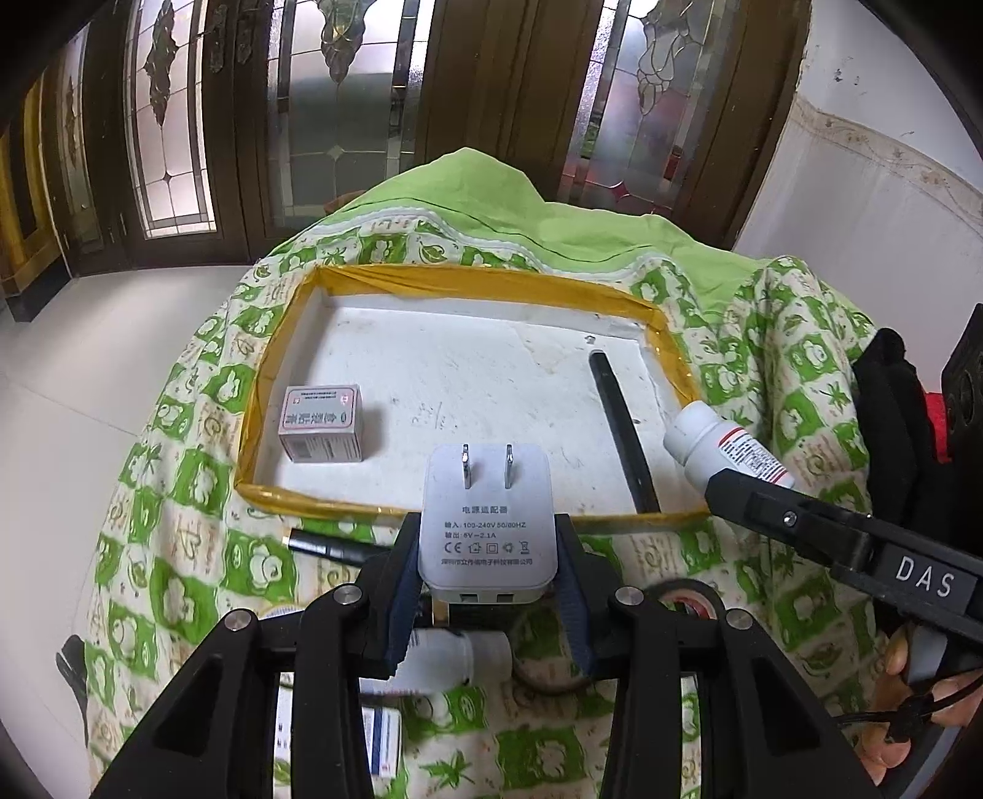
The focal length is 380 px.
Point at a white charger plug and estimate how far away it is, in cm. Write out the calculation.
Position in the image: (486, 525)
Edges: (421, 523), (553, 523)
Apparent span = 553 - 421 = 132 px
Real span ~ 3.9 cm
Depth = focal length * real span / apparent span = 380 * 3.9 / 132 = 11.2 cm
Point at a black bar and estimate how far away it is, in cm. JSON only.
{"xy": [622, 428], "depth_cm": 25.9}
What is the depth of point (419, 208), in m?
0.29
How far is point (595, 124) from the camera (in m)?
0.74
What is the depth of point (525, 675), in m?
0.17
